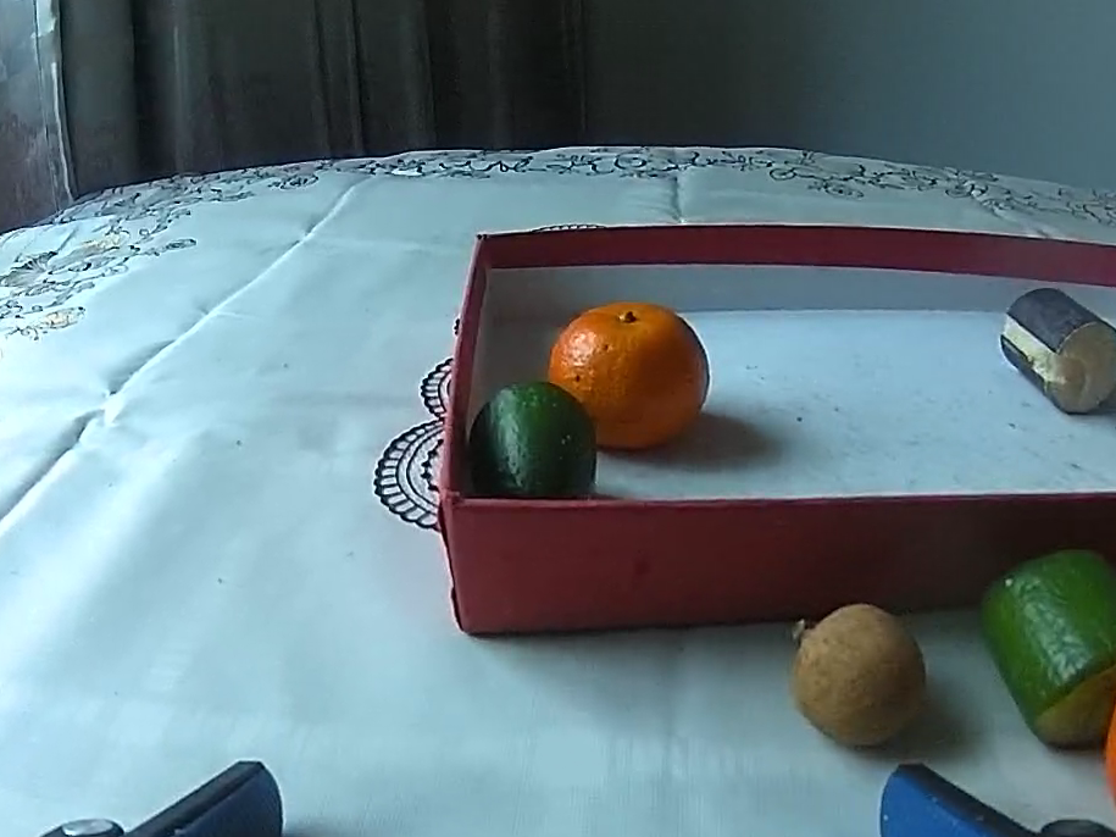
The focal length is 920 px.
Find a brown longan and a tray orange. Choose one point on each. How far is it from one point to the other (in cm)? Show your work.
Brown longan: pixel (856, 675), depth ≈ 15.4 cm
Tray orange: pixel (631, 376), depth ≈ 23.2 cm
Offset in the image plane ≈ 7.6 cm
Depth offset = 23.2 - 15.4 = 7.8 cm
Distance = √(offset in the image plane² + depth offset²) = √(7.6² + 7.8²) = 10.9 cm
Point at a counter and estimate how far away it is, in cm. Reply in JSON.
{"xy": [0, 538], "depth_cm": 22.3}
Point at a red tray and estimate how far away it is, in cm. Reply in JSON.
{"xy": [915, 563], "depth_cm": 18.1}
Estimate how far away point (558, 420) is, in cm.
20.7
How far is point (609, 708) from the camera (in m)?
0.174
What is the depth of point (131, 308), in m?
0.373
